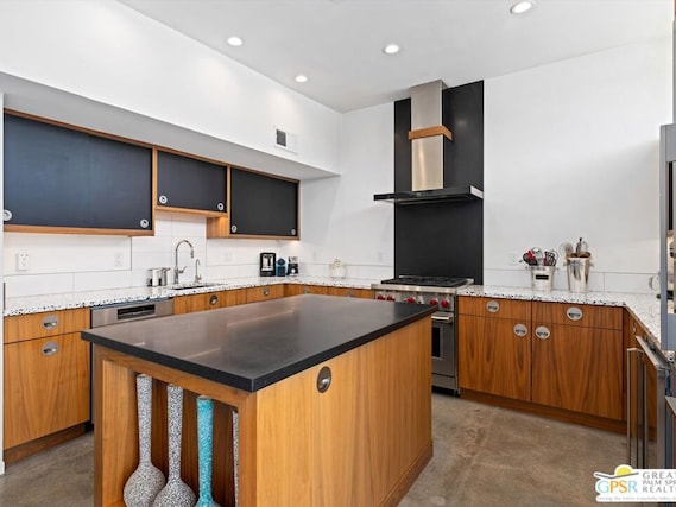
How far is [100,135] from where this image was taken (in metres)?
2.80

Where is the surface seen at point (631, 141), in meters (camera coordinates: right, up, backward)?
(2.24, 0.86, -3.08)

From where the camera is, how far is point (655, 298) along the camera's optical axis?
9.05 ft

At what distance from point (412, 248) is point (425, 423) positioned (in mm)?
2117

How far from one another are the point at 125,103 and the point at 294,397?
2.13 m

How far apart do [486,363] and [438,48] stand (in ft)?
8.13

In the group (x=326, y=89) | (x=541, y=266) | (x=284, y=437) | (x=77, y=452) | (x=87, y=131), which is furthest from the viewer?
(x=326, y=89)

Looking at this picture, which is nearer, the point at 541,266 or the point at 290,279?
the point at 541,266

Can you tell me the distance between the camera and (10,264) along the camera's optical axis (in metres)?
2.57

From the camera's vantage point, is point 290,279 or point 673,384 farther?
point 290,279

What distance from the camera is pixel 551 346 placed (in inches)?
112

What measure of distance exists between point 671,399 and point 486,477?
4.15 ft

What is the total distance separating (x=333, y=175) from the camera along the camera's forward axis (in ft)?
14.7

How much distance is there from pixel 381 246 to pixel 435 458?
7.72ft

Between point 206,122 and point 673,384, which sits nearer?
point 673,384

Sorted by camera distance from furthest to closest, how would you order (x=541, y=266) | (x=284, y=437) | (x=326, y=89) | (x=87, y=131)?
(x=326, y=89), (x=541, y=266), (x=87, y=131), (x=284, y=437)

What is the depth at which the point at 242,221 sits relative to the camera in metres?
4.05

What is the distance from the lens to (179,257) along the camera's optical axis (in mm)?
3730

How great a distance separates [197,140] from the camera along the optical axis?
2.99 metres

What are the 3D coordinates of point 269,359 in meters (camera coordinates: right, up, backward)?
(-0.21, -0.31, -1.15)

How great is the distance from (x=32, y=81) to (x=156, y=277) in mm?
1850

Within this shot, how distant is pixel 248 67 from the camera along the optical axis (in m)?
3.24

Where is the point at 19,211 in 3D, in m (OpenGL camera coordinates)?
(-2.02, 0.26, -2.39)
